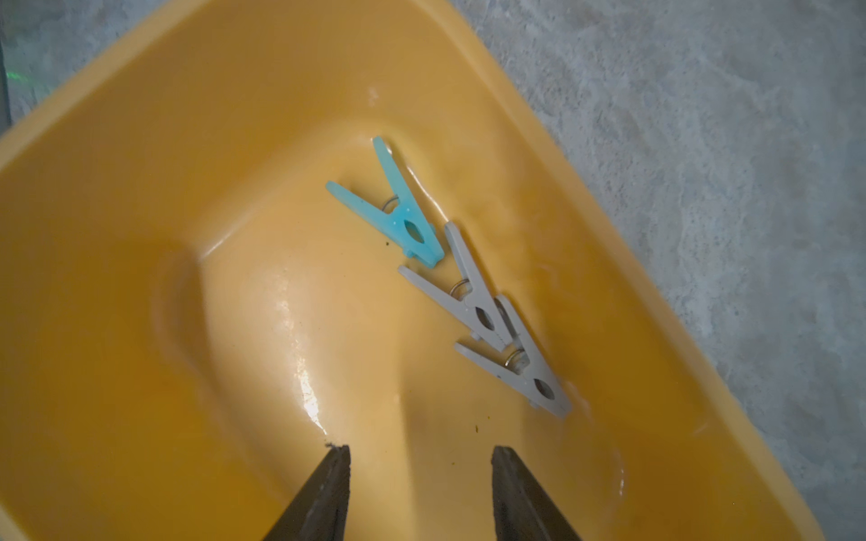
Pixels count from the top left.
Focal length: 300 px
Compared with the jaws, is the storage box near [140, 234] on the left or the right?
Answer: Pretty sure it's left.
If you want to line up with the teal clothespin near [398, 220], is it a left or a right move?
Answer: Should be left.
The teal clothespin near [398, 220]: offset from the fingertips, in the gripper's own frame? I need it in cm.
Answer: Move the gripper 1.1 cm left, 5.2 cm up and 6.6 cm forward.
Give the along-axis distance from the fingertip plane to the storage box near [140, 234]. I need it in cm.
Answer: 4.5 cm from the fingertips.
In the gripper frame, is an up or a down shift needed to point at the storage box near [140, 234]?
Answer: In the gripper's frame, pointing straight at the storage box near [140, 234] requires the gripper to move up.
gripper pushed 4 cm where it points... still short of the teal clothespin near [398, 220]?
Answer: yes
